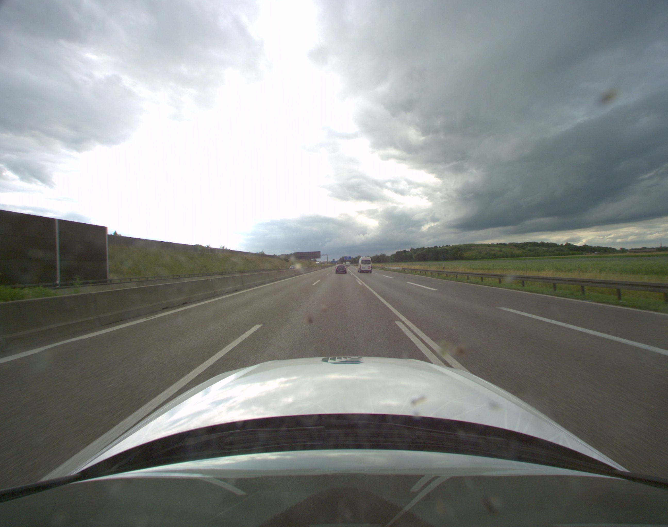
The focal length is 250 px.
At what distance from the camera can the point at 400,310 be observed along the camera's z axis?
329 inches

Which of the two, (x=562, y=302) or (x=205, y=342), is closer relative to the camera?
(x=205, y=342)

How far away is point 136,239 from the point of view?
1861 inches

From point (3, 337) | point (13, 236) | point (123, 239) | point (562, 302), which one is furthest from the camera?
point (123, 239)

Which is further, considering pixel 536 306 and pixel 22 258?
pixel 22 258

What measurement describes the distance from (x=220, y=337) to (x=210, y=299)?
7.16 meters

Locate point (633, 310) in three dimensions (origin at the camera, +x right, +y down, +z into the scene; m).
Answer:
(9.07, 1.46, 7.68)

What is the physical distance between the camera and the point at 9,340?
4818mm

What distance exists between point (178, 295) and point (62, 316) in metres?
4.15

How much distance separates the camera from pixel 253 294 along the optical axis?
13719 mm

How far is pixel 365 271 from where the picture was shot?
40200 millimetres

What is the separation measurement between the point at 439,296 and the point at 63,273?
34118 mm

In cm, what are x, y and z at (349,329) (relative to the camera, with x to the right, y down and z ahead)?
(27, 159, 594)

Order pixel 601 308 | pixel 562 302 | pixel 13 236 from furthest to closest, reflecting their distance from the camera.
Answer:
pixel 13 236 → pixel 562 302 → pixel 601 308

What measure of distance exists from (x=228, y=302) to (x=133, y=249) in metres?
47.1

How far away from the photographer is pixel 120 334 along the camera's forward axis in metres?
6.04

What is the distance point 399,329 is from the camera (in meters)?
5.92

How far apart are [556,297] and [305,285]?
1458 cm

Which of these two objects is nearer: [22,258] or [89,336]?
[89,336]

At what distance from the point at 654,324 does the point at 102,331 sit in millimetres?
13555

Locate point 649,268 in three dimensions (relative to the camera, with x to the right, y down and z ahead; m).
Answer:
(36.19, 0.76, 29.13)

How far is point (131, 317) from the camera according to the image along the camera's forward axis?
7608 mm

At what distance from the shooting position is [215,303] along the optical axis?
10.4 m
